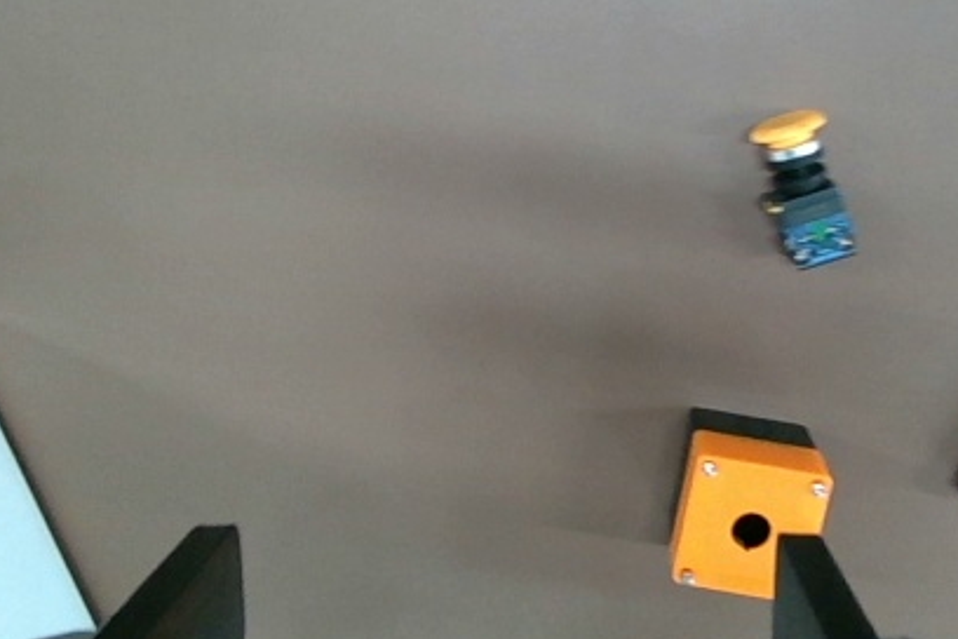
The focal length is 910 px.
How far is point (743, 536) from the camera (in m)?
0.496
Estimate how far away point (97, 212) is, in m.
0.531
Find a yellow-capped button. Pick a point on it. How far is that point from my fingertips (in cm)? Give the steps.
Where the fingertips would meet: at (516, 555), depth ≈ 16.4 cm
Yellow-capped button: at (792, 128), depth ≈ 47.1 cm
Ahead = object depth - fingertip depth = 47.1 - 16.4 = 30.7 cm
Right of the fingertips ≈ 12.3 cm
Down from the fingertips ≈ -11.0 cm
Distance = √(ahead² + right² + down²) = √(30.7² + 12.3² + (-11.0)²) = 34.9 cm
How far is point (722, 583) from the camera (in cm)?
49.4
